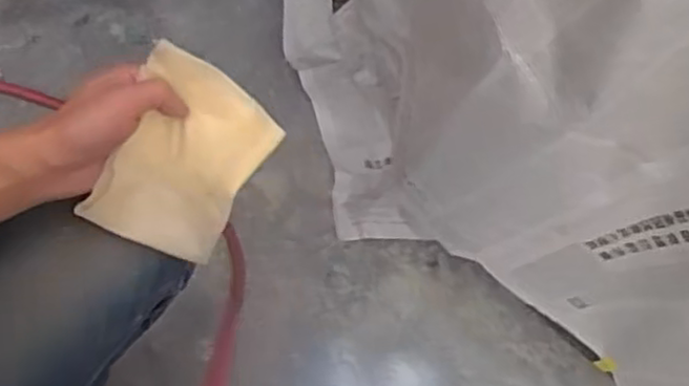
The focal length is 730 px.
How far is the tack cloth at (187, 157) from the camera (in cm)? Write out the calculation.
Opposite edges: (226, 74), (132, 241)
Real size ≈ 13.8 cm
Apparent size = √((226 − 132)² + (241 − 74)²) = 192 px
Distance = focal length × real size / apparent size = 730 × 13.8 / 192 = 52.5 cm
